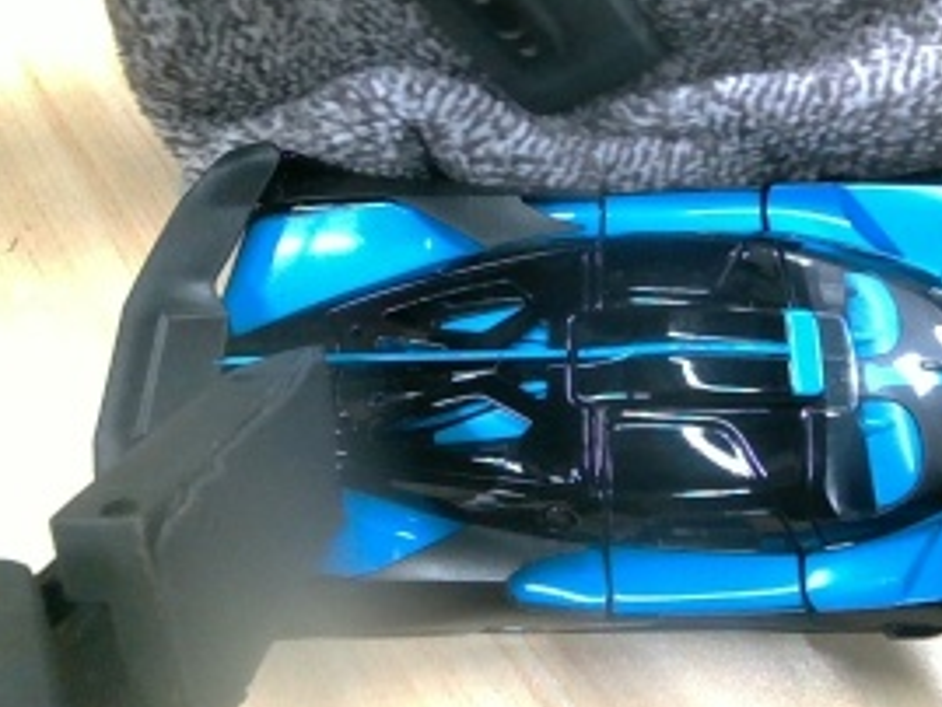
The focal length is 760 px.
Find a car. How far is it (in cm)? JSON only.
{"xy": [663, 376], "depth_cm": 9.4}
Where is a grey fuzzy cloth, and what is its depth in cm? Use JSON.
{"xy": [838, 71], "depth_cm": 11.2}
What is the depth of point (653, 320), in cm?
9.7
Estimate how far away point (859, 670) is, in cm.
11.3
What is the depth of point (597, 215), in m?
0.114
